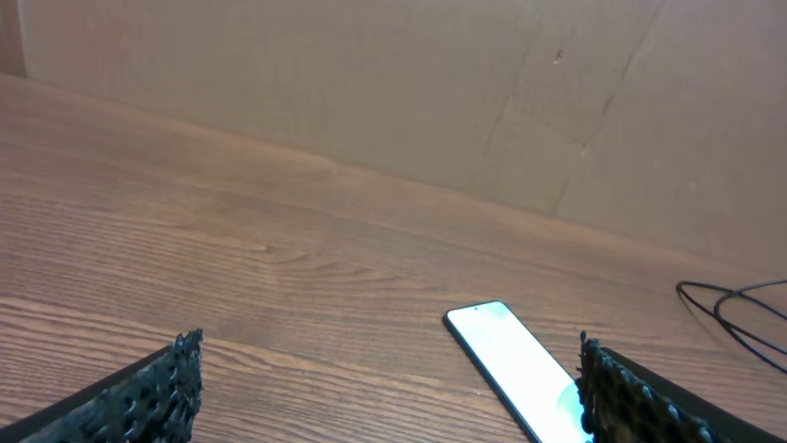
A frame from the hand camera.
Based on this wrist cam shot, is the phone @ <534, 387> left of where the TCP is now? Write 1 for yes and 0 for no.
Answer:
0
in gripper frame, up/down to the phone @ <534, 387>? No need to be exact. Tell me briefly.
Answer:
19 centimetres down relative to the gripper axis.
How much reach is still needed along the approach axis to get level with the phone @ <534, 387>? No need to be exact. Tell me briefly.
Answer:
Roughly 16 centimetres.
